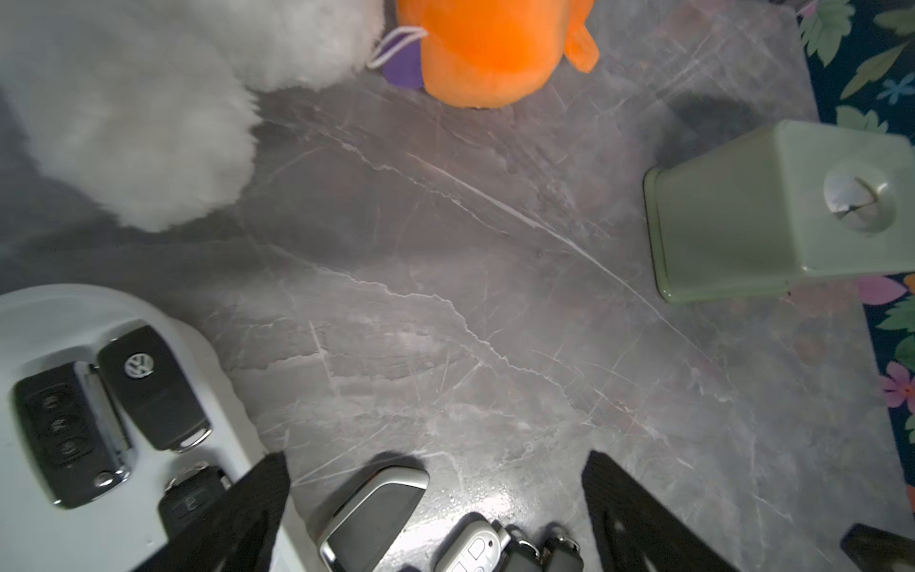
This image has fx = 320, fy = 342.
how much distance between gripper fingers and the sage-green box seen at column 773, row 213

Distance is 300 millimetres.

